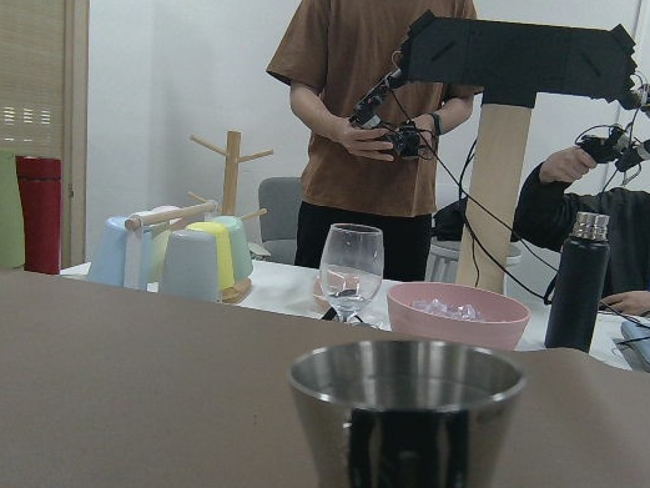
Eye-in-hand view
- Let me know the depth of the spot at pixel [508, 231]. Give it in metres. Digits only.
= 1.138
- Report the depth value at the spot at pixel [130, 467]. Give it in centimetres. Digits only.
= 32.6
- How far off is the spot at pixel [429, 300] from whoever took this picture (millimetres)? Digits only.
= 862
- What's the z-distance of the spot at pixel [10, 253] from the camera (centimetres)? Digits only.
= 77.4
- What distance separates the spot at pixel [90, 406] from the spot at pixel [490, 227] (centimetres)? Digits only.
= 90.1
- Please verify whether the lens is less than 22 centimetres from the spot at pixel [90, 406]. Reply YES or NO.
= NO.
